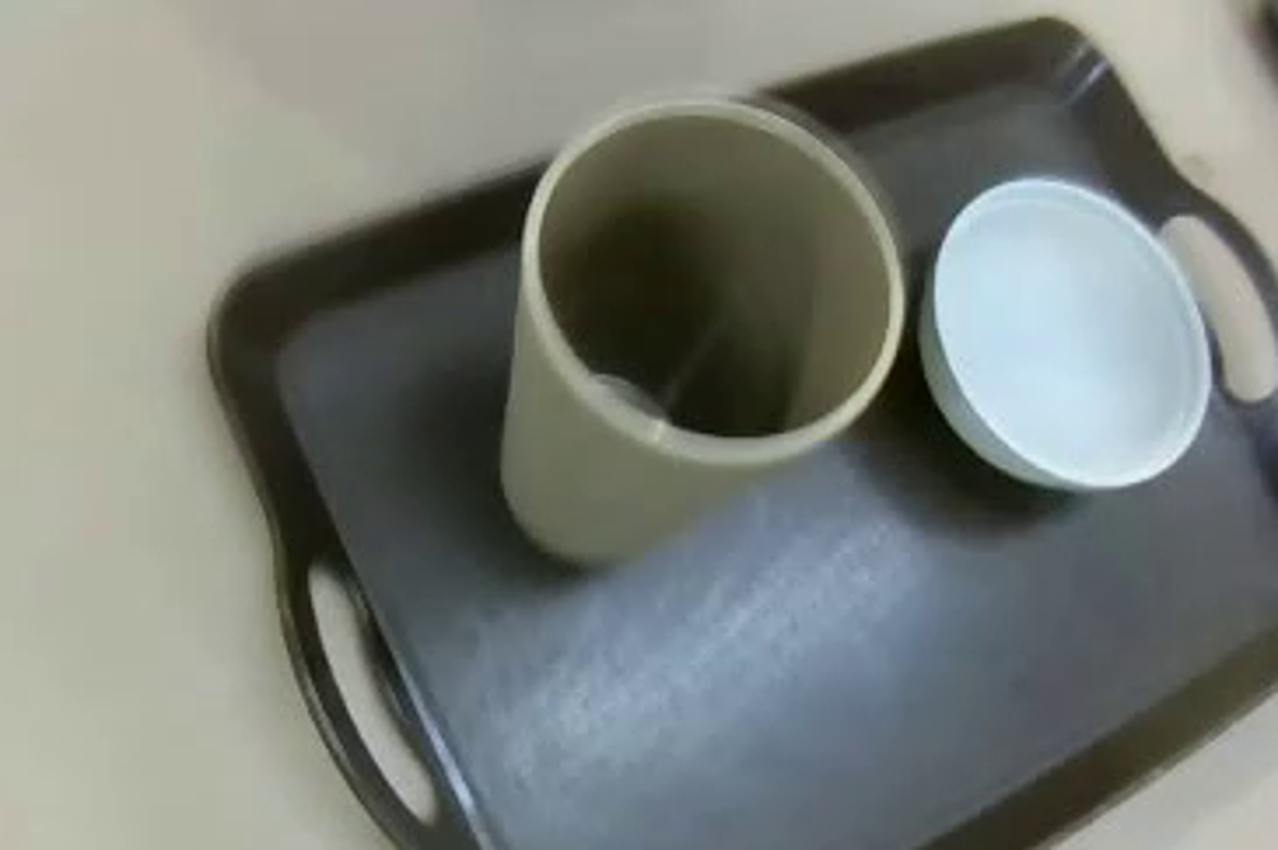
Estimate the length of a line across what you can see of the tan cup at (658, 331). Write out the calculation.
Real span ≈ 8.4 cm
Edges: (515, 318), (895, 354)
Apparent span = √((895 − 515)² + (354 − 318)²) = 382 px
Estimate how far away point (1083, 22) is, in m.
0.521
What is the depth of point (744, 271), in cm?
33.3
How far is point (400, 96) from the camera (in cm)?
44.5
